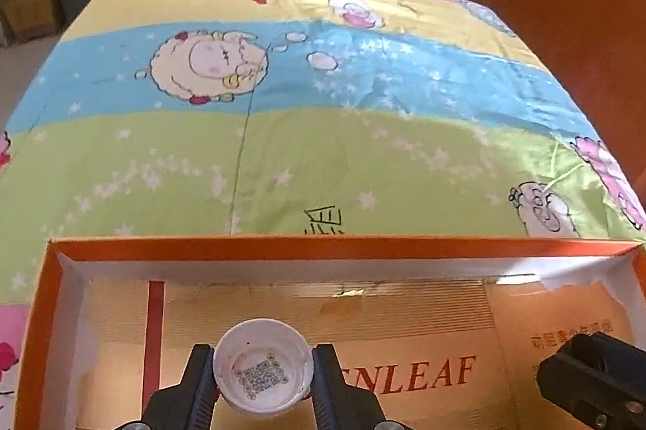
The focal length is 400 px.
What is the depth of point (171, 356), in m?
0.14
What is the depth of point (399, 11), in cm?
33.0
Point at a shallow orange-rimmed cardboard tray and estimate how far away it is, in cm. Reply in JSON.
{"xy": [446, 325], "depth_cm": 15.7}
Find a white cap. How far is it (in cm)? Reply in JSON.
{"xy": [264, 360], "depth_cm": 12.2}
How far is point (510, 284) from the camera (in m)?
0.17
